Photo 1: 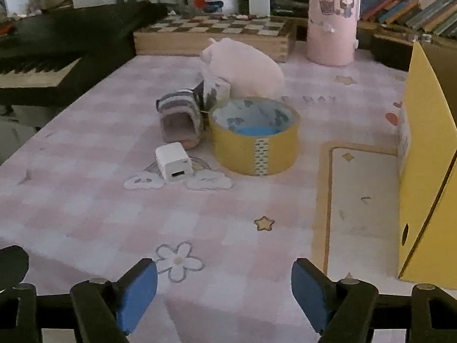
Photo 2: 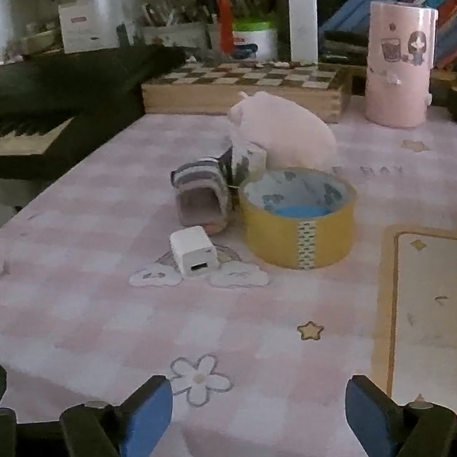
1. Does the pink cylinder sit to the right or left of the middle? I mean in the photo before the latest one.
right
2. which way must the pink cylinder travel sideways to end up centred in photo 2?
left
